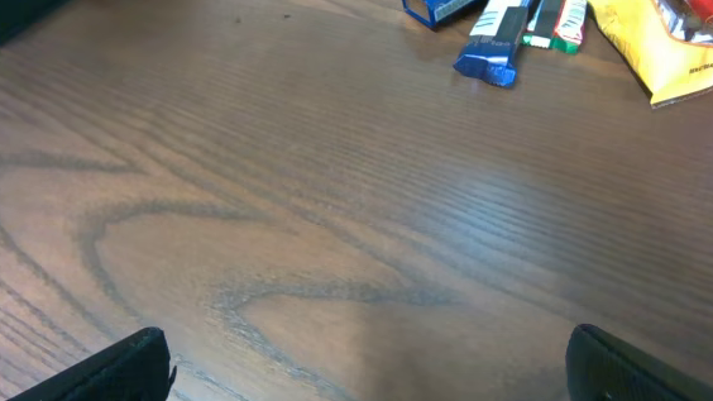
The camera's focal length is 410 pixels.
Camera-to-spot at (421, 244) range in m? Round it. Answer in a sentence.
Judging by eye, the spot at (421, 244) is 0.21 m from the camera.

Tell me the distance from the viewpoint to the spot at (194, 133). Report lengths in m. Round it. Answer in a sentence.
The spot at (194, 133) is at a depth of 0.26 m.

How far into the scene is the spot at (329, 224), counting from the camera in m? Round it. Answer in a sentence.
The distance between the camera and the spot at (329, 224) comes out to 0.22 m.

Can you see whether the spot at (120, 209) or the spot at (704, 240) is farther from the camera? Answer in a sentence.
As for the spot at (120, 209) and the spot at (704, 240), the farther away is the spot at (120, 209).

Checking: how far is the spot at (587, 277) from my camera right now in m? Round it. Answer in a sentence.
The spot at (587, 277) sits 0.19 m from the camera.

